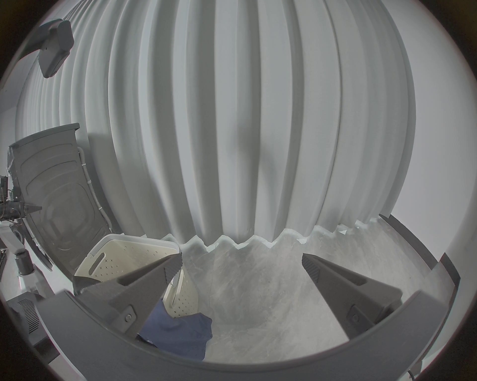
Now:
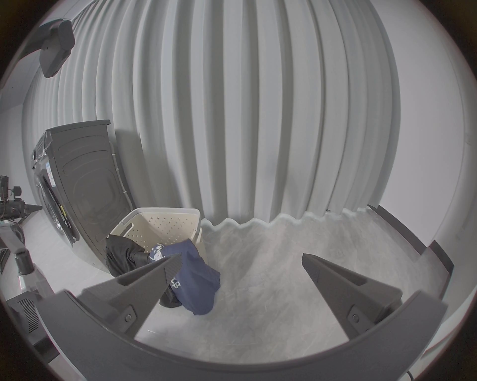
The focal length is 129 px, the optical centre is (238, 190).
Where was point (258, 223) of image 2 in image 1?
[259, 241]
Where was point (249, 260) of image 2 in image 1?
[248, 293]
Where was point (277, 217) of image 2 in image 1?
[282, 234]
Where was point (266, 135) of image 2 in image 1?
[271, 136]
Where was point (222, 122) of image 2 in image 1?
[213, 118]
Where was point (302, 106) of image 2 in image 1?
[317, 98]
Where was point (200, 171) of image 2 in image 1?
[186, 182]
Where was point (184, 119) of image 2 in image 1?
[164, 116]
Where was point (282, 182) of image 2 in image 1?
[290, 195]
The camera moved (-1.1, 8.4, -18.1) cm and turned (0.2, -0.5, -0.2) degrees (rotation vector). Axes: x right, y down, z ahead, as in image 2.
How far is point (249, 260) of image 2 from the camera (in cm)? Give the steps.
In image 1: (248, 293)
Lens distortion: too large to triangulate
Estimated depth ≈ 68.5 cm
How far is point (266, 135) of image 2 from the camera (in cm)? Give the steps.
In image 1: (271, 136)
Lens distortion: small
With the camera's turn undone = (271, 136) rotated by (-0.2, 0.5, 0.2) degrees = (272, 137)
Shift in x = 272 − 266 = 6 px, too small to triangulate
Estimated depth ≈ 72.1 cm
